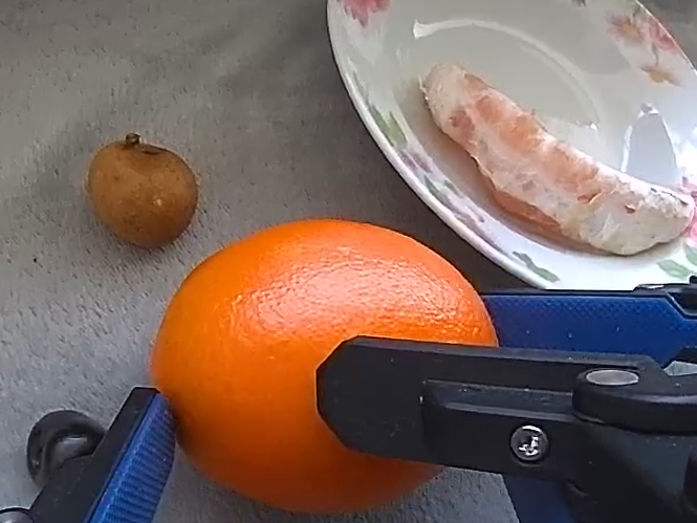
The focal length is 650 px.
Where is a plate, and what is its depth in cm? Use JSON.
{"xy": [403, 7], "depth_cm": 22.9}
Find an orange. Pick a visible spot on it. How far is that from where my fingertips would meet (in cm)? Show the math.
Where the fingertips would meet: pixel (335, 398), depth ≈ 13.1 cm
Orange: pixel (287, 353), depth ≈ 11.3 cm
Forward = object depth - fingertip depth = 11.3 - 13.1 = -1.8 cm
Right of the fingertips ≈ -0.9 cm
Down from the fingertips ≈ -1.3 cm
Distance = √(forward² + right² + down²) = √((-1.8)² + (-0.9)² + (-1.3)²) = 2.4 cm
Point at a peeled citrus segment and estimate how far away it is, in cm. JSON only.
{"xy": [560, 175], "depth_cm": 19.4}
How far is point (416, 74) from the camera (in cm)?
22.4
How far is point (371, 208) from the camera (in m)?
0.202
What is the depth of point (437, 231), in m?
0.206
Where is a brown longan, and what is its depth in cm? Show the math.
Position in the image: (143, 193)
Opposite edges: (97, 150), (184, 231)
Span in the image = √((184 - 97)² + (231 - 150)²) = 119 px
True span ≈ 3.1 cm
Depth = focal length · true span / span in the image = 650 · 3.1 / 119 = 16.9 cm
